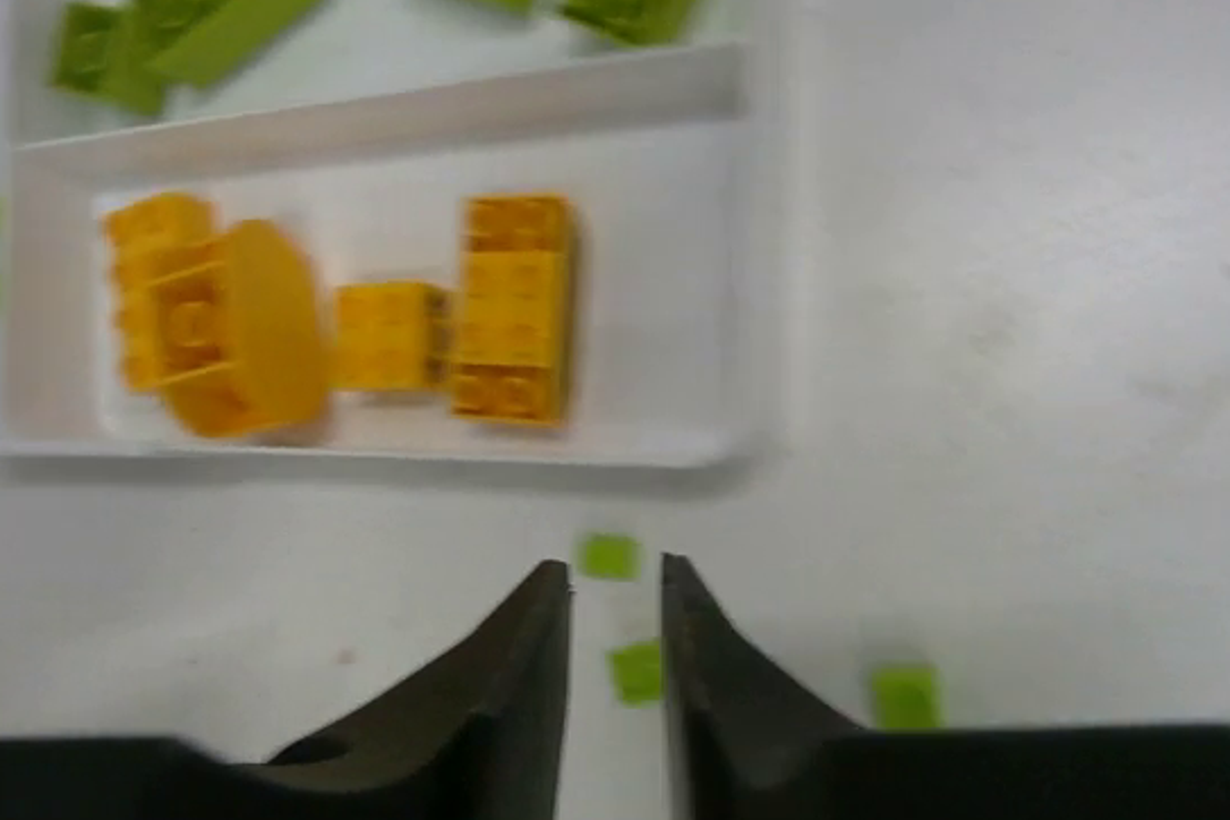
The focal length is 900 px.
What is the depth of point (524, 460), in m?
0.251
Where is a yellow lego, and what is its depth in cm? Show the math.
Position in the image: (393, 320)
Opposite edges: (336, 336), (445, 336)
Size in the image = 445 - 336 = 109 px
Physical size ≈ 3.2 cm
Depth = focal length * physical size / size in the image = 900 * 3.2 / 109 = 26.4 cm
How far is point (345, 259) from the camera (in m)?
0.284
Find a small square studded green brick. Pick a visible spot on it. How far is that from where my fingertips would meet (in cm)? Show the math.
Where the fingertips would meet: pixel (614, 577), depth ≈ 14.9 cm
Small square studded green brick: pixel (633, 664), depth ≈ 25.1 cm
Forward = object depth - fingertip depth = 25.1 - 14.9 = 10.2 cm
Right of the fingertips ≈ 0.2 cm
Down from the fingertips ≈ 3.8 cm
Distance = sqrt(forward^2 + right^2 + down^2) = sqrt(10.2^2 + 0.2^2 + 3.8^2) = 10.9 cm
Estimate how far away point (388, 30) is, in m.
0.276
